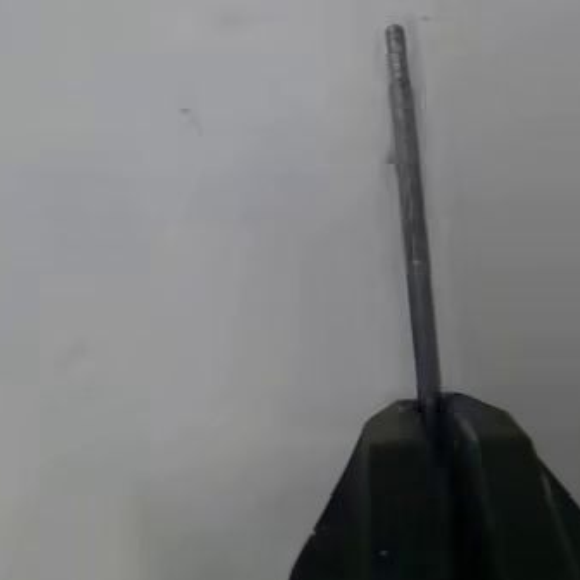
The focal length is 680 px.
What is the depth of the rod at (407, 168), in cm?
9.8
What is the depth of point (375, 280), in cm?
10.2
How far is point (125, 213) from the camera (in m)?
0.101
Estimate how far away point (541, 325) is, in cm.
10.4
